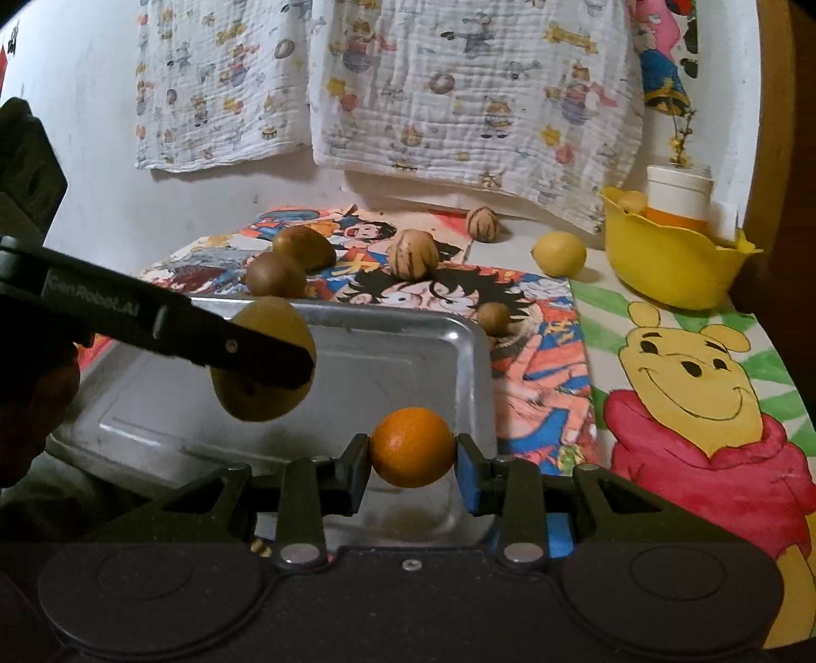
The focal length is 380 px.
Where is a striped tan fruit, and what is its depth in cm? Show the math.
Pixel: (412, 256)
Edges: (413, 229), (413, 281)
Size in pixels = 281 - 229 = 52 px
Actual size ≈ 5.4 cm
Depth = focal length × actual size / size in pixels = 380 × 5.4 / 52 = 39.5 cm
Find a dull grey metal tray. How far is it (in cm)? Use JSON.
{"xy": [148, 427], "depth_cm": 20.6}
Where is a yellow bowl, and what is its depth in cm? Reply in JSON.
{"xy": [672, 265], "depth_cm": 32.2}
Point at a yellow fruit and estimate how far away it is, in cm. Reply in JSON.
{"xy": [559, 254], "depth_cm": 39.7}
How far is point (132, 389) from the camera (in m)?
0.23
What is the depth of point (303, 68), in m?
0.47
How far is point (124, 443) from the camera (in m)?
0.19
